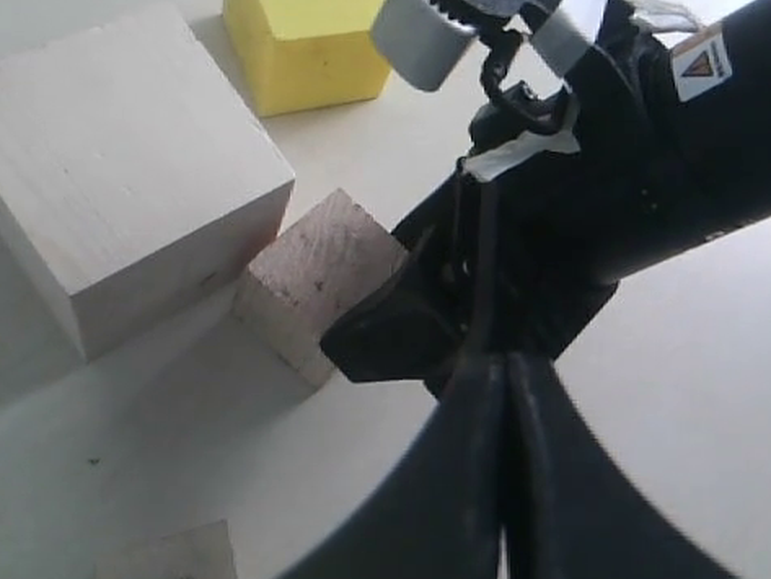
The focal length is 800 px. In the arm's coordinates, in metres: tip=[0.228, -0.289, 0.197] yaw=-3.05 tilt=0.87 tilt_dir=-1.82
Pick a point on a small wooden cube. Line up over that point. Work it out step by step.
Small wooden cube: at (167, 571)
Going straight down, the gripper lands at: (292, 518)
Gap right in the picture ≈ -0.041 m
Gap up in the picture ≈ -0.018 m
Picture right, in the arm's axes = (cos(yaw), sin(yaw)) = (cos(-3.05), sin(-3.05)) = (-0.996, -0.091)
Picture up, in the arm's axes = (-sin(yaw), cos(yaw)) = (0.091, -0.996)
Move = gap right × picture right + gap up × picture up = -0.041 × (-0.996, -0.091) + (-0.018) × (0.091, -0.996) = (0.039, 0.022) m
New position = tip + move = (0.228, -0.289) + (0.039, 0.022) = (0.267, -0.267) m
Length of the move = √(0.039² + 0.022²) = 0.045 m
Lined up before the move (within 0.02 m)? 0.045 ≥ 0.02, so no
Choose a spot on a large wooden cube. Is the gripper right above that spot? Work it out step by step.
Large wooden cube: at (124, 173)
Going straight down, the gripper lands at: (292, 518)
Gap right in the picture ≈ -0.074 m
Gap up in the picture ≈ 0.094 m
Picture right, in the arm's axes = (cos(yaw), sin(yaw)) = (cos(-3.05), sin(-3.05)) = (-0.996, -0.091)
Picture up, in the arm's axes = (-sin(yaw), cos(yaw)) = (0.091, -0.996)
Move = gap right × picture right + gap up × picture up = -0.074 × (-0.996, -0.091) + 0.094 × (0.091, -0.996) = (0.082, -0.087) m
New position = tip + move = (0.228, -0.289) + (0.082, -0.087) = (0.310, -0.376) m
Length of the move = √(0.082² + (-0.087)²) = 0.120 m
Lined up (within 0.02 m)? 0.120 ≥ 0.02, so no
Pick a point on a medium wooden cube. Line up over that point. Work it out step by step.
Medium wooden cube: at (313, 278)
Going straight down, the gripper lands at: (292, 518)
Gap right in the picture ≈ -0.009 m, after correcting for the viewing angle (in raw pixels, the point is right of the landing spot)
Gap up in the picture ≈ 0.077 m
Picture right, in the arm's axes = (cos(yaw), sin(yaw)) = (cos(-3.05), sin(-3.05)) = (-0.996, -0.091)
Picture up, in the arm's axes = (-sin(yaw), cos(yaw)) = (0.091, -0.996)
Move = gap right × picture right + gap up × picture up = -0.009 × (-0.996, -0.091) + 0.077 × (0.091, -0.996) = (0.016, -0.076) m
New position = tip + move = (0.228, -0.289) + (0.016, -0.076) = (0.244, -0.365) m
Length of the move = √(0.016² + (-0.076)²) = 0.078 m
Lined up before the move (within 0.02 m)? 0.078 ≥ 0.02, so no
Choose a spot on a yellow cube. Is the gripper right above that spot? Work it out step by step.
Yellow cube: at (307, 10)
Going straight down, the gripper lands at: (292, 518)
Gap right in the picture ≈ -0.024 m
Gap up in the picture ≈ 0.191 m
Picture right, in the arm's axes = (cos(yaw), sin(yaw)) = (cos(-3.05), sin(-3.05)) = (-0.996, -0.091)
Picture up, in the arm's axes = (-sin(yaw), cos(yaw)) = (0.091, -0.996)
Move = gap right × picture right + gap up × picture up = -0.024 × (-0.996, -0.091) + 0.191 × (0.091, -0.996) = (0.041, -0.188) m
New position = tip + move = (0.228, -0.289) + (0.041, -0.188) = (0.269, -0.477) m
Length of the move = √(0.041² + (-0.188)²) = 0.192 m
Lined up (within 0.02 m)? 0.192 ≥ 0.02, so no
